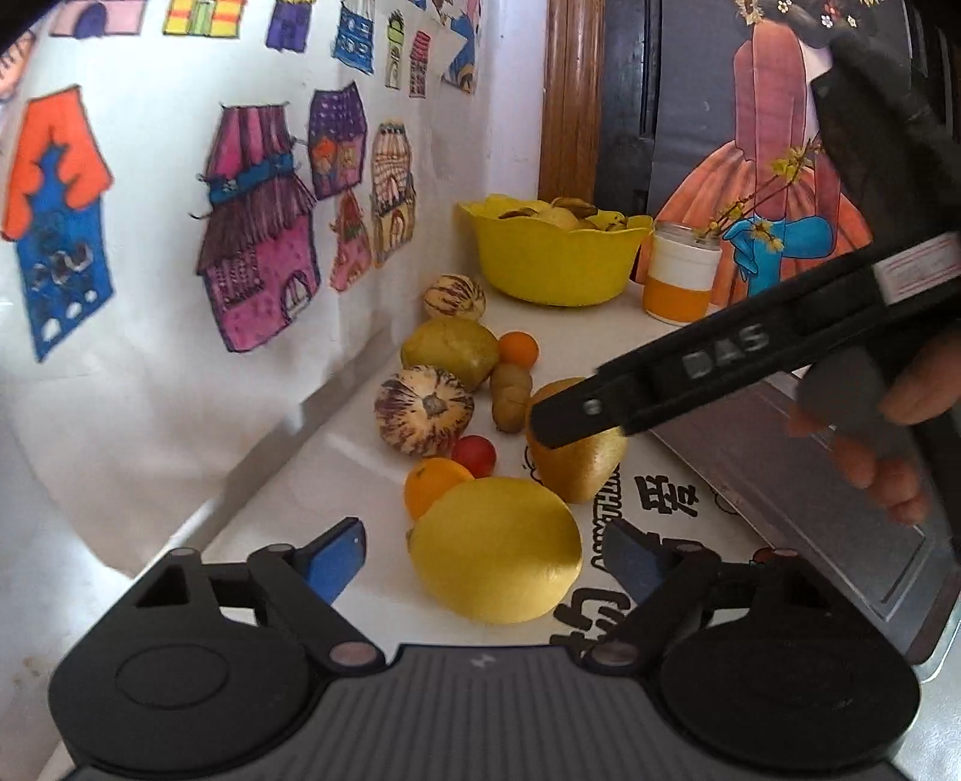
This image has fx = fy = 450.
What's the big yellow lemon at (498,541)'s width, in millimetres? 61 mm
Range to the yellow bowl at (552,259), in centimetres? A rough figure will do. 41 cm
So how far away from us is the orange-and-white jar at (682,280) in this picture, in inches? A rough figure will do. 17 in
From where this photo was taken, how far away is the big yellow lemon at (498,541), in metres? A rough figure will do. 0.14 m
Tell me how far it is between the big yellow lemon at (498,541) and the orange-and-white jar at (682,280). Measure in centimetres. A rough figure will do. 40 cm
